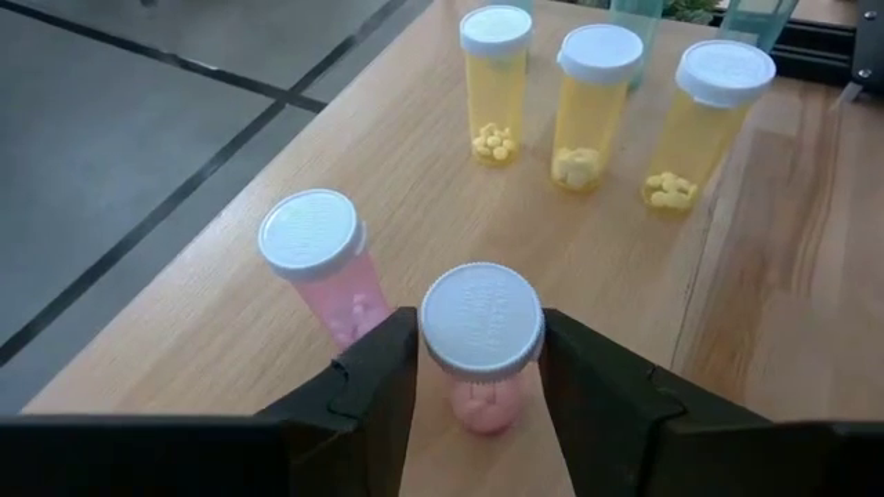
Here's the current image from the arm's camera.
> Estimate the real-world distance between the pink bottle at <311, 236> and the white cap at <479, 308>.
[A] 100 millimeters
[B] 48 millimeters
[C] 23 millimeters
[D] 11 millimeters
[B]
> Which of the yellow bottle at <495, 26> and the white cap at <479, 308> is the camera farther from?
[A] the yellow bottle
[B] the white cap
[A]
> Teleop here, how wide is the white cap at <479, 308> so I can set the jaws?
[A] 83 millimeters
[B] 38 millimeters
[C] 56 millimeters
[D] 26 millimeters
[D]
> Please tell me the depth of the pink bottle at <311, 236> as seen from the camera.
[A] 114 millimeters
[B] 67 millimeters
[A]
